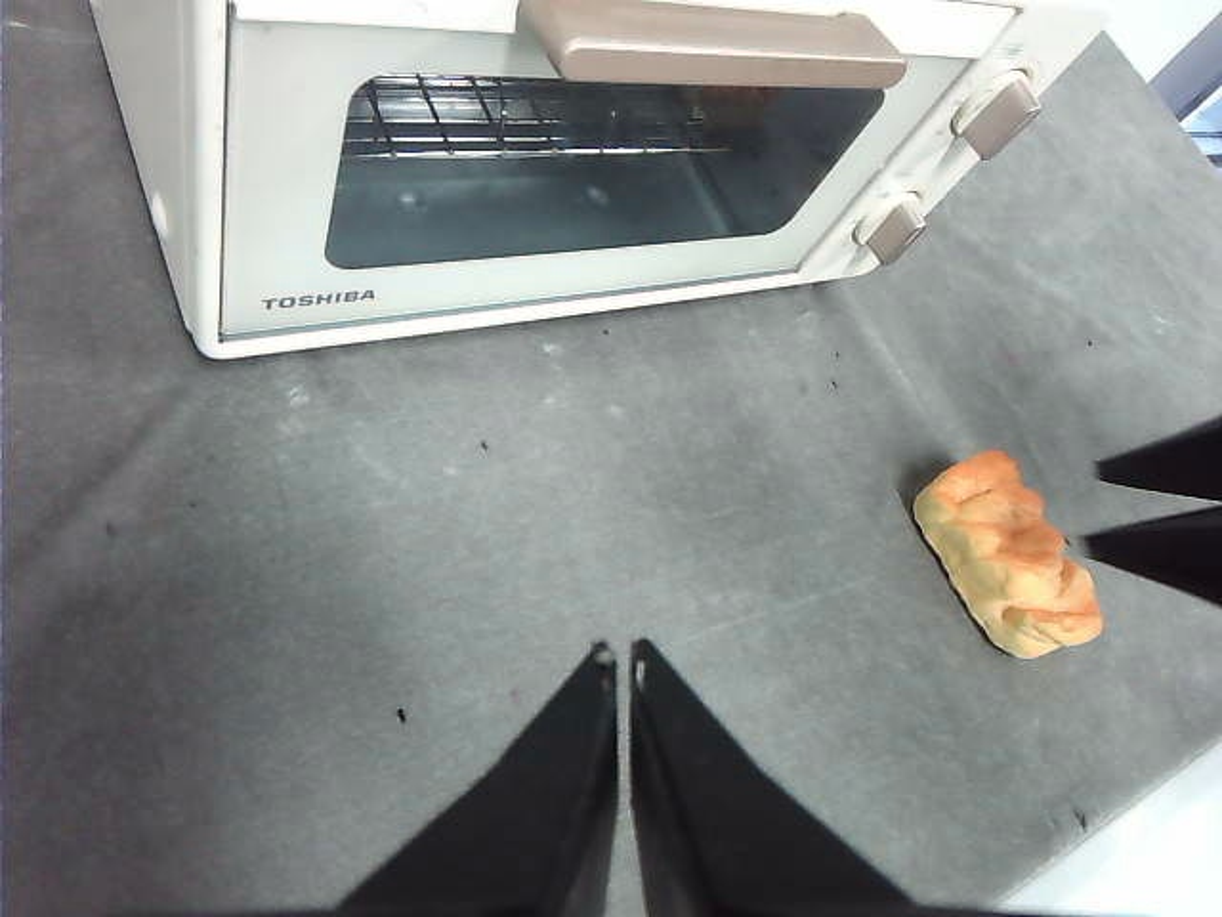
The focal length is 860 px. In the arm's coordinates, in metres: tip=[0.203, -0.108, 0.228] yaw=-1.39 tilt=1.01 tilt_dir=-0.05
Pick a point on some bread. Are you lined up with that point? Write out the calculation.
Bread: pixel (1009, 551)
Spot straight below the gripper: (413, 878)
Error right in the picture ≈ 0.267 m
Error up in the picture ≈ 0.156 m
Picture right, in the arm's axes = (cos(yaw), sin(yaw)) = (cos(-1.39), sin(-1.39)) = (0.180, -0.984)
Picture up, in the arm's axes = (-sin(yaw), cos(yaw)) = (0.984, 0.180)
Move = error right × picture right + error up × picture up = 0.267 × (0.180, -0.984) + 0.156 × (0.984, 0.180) = (0.202, -0.235) m
New position = tip + move = (0.203, -0.108) + (0.202, -0.235) = (0.405, -0.343) m
Length of the move = √(0.202² + (-0.235)²) = 0.310 m
Lined up (within 0.02 m)? 0.310 ≥ 0.02, so no
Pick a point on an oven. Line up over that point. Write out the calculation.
Oven: pixel (573, 174)
Spot straight below the gripper: (413, 878)
Error right in the picture ≈ 0.032 m
Error up in the picture ≈ 0.333 m
Picture right, in the arm's axes = (cos(yaw), sin(yaw)) = (cos(-1.39), sin(-1.39)) = (0.180, -0.984)
Picture up, in the arm's axes = (-sin(yaw), cos(yaw)) = (0.984, 0.180)
Move = error right × picture right + error up × picture up = 0.032 × (0.180, -0.984) + 0.333 × (0.984, 0.180) = (0.333, 0.028) m
New position = tip + move = (0.203, -0.108) + (0.333, 0.028) = (0.536, -0.080) m
Length of the move = √(0.333² + 0.028²) = 0.334 m
Lined up before moving (within 0.02 m)? 0.334 ≥ 0.02, so no
